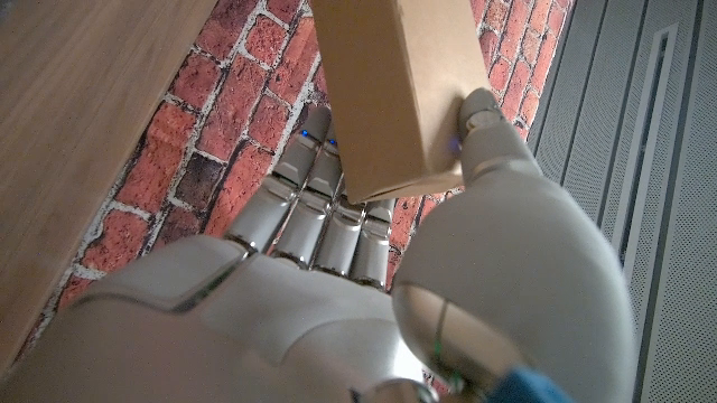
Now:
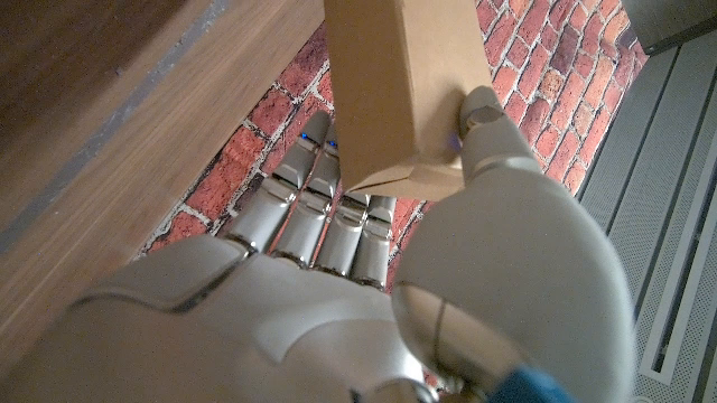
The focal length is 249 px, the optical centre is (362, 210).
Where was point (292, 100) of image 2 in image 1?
[219, 64]
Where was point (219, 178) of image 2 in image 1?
[150, 166]
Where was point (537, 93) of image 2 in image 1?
[483, 25]
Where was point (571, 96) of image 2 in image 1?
[517, 24]
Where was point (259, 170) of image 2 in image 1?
[195, 149]
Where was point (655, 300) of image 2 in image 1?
[613, 214]
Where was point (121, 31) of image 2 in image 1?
out of view
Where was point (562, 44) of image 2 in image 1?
out of view
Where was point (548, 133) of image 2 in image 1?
[499, 66]
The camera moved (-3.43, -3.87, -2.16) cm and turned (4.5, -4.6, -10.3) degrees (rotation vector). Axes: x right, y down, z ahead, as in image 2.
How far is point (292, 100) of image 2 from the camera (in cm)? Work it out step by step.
Same point in image 1: (219, 64)
Lens distortion: small, but non-square pixels can throw off triangulation
Depth ≈ 50.9 cm
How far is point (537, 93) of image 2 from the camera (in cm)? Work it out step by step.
Same point in image 1: (483, 25)
Lens distortion: small, but non-square pixels can throw off triangulation
Depth ≈ 71.0 cm
